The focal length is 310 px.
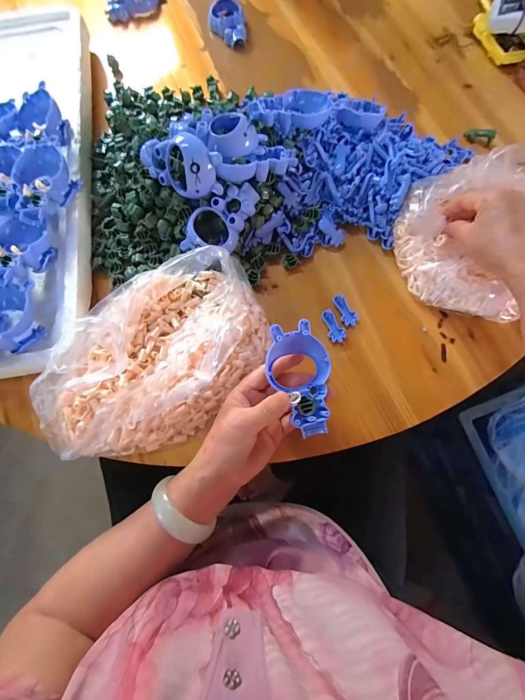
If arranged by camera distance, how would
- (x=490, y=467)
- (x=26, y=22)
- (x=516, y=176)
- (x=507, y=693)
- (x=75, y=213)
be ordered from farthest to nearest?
(x=490, y=467) → (x=26, y=22) → (x=75, y=213) → (x=516, y=176) → (x=507, y=693)

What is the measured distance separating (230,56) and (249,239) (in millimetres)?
374

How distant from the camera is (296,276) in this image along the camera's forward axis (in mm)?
386

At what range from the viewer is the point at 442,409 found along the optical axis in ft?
1.101

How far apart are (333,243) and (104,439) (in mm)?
340

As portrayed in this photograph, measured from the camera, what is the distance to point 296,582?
258 mm

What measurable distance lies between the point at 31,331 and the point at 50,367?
8.3cm

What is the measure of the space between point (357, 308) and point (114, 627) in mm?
370

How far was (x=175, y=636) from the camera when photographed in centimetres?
21.6

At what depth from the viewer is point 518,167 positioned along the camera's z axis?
1.062 feet

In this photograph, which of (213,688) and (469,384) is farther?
(469,384)

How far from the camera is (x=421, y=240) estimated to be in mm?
363

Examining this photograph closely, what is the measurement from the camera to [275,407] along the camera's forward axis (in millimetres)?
273

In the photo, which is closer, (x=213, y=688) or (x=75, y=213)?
(x=213, y=688)

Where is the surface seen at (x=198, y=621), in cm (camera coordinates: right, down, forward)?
(-4.7, 19.8, 22.9)

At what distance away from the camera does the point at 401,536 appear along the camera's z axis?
0.530 meters

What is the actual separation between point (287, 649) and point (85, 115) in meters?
0.620

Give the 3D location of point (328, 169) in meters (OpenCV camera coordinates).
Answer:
(0.079, -0.215, 0.373)

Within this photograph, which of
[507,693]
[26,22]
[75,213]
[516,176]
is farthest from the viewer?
[26,22]

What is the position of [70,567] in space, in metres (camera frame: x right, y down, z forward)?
(-0.182, 0.206, 0.297)

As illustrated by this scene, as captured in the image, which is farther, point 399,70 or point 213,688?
point 399,70

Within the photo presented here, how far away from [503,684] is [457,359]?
26.4 cm

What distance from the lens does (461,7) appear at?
21.49 inches
